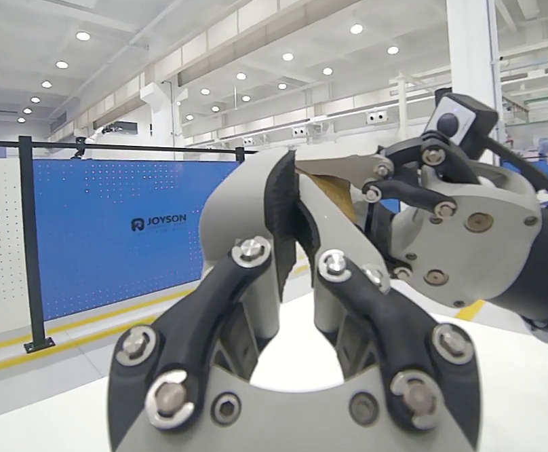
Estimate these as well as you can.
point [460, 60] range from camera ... 276.7 cm.
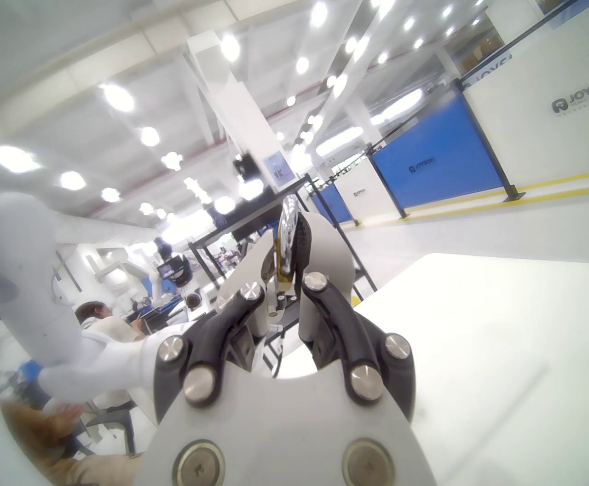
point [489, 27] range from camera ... 472.2 cm.
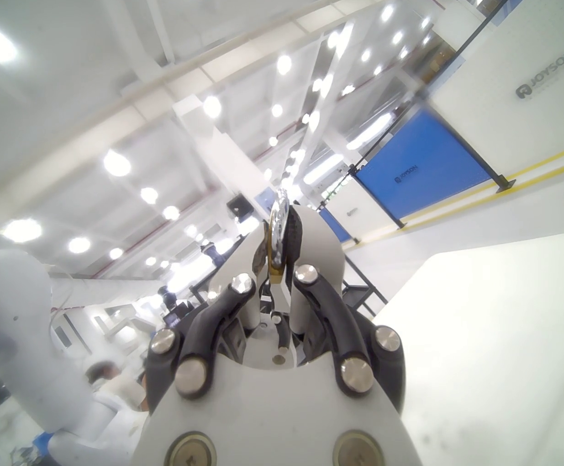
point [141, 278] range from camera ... 713.2 cm.
